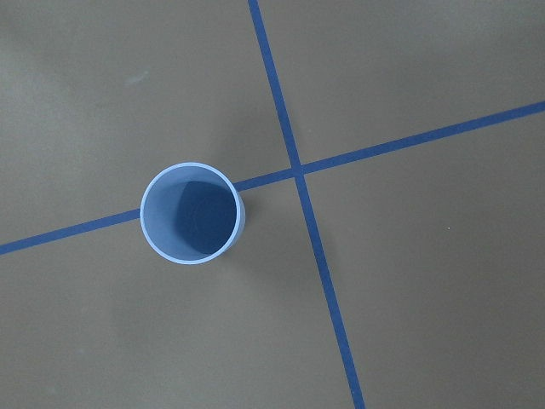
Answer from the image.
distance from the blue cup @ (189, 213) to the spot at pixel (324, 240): 13.9 cm.
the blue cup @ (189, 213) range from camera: 39.7 cm.
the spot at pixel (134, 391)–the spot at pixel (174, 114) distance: 29.0 cm.
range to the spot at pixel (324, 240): 40.3 cm.
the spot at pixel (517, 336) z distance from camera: 38.5 cm.
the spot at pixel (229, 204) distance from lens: 40.8 cm.
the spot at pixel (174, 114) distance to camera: 42.1 cm.
